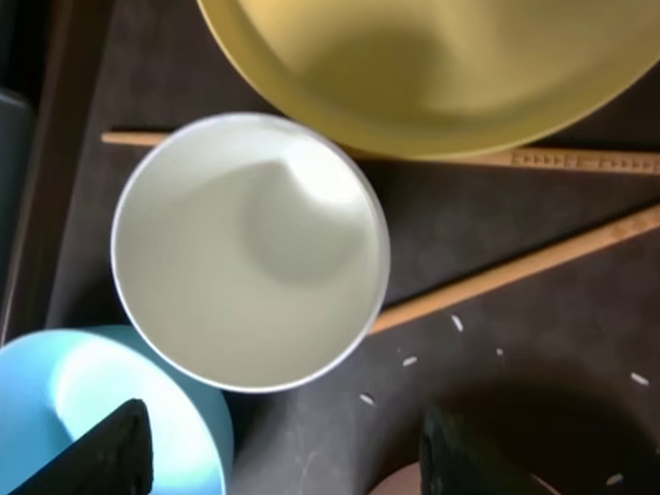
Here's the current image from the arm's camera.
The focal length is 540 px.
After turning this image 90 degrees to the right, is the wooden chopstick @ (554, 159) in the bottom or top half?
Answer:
bottom
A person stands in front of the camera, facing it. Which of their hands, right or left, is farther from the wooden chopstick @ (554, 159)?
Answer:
right
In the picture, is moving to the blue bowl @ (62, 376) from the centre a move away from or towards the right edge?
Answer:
away from
